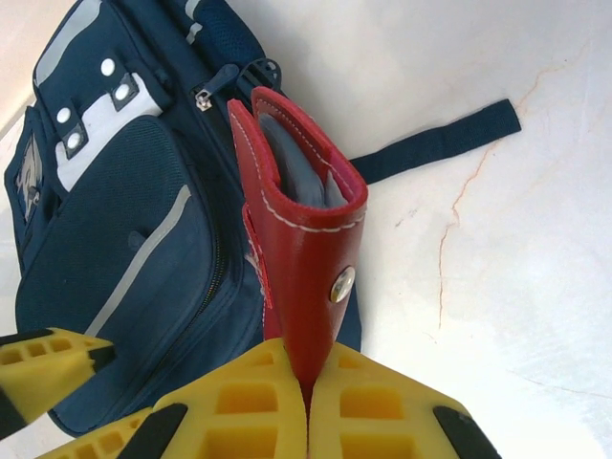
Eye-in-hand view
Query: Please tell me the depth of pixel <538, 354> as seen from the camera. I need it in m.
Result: 0.238
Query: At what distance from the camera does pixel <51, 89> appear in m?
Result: 0.354
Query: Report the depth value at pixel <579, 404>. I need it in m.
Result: 0.227
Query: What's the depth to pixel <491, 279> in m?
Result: 0.253
